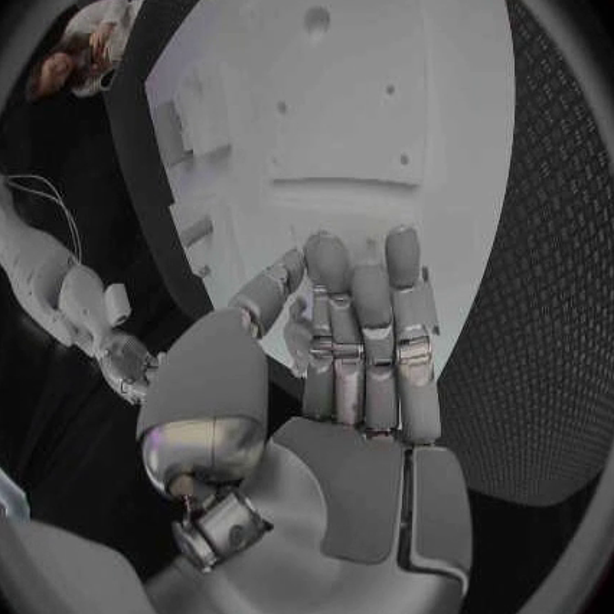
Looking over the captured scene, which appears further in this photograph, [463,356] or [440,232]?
[463,356]

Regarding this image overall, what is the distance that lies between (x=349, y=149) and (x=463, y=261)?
9.0 centimetres

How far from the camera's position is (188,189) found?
0.723 ft

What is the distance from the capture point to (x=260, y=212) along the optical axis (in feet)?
0.569

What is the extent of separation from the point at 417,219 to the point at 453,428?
0.197 metres

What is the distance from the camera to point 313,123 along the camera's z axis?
4.06 inches

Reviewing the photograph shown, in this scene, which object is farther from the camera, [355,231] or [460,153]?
[355,231]

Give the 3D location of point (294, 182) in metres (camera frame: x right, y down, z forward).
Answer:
(-0.009, -0.076, 0.140)

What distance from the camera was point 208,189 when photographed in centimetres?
19.8

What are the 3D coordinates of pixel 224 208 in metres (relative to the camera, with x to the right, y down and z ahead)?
(-0.087, -0.084, 0.188)

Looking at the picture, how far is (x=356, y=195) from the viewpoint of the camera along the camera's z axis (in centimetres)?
12.1

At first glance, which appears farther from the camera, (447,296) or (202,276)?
(202,276)

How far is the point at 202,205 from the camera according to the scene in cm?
20.0

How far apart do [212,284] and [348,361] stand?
0.274m

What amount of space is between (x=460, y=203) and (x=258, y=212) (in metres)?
0.160

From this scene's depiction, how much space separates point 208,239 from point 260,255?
0.084 m

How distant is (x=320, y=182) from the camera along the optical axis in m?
0.129

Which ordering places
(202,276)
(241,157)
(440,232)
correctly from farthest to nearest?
(202,276), (241,157), (440,232)

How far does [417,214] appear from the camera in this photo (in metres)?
0.106

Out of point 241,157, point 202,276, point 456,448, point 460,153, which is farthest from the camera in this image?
point 202,276

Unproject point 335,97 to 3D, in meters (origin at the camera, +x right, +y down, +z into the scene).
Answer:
(0.017, -0.096, 0.088)

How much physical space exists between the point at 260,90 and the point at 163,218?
339mm

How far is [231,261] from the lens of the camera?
0.224m
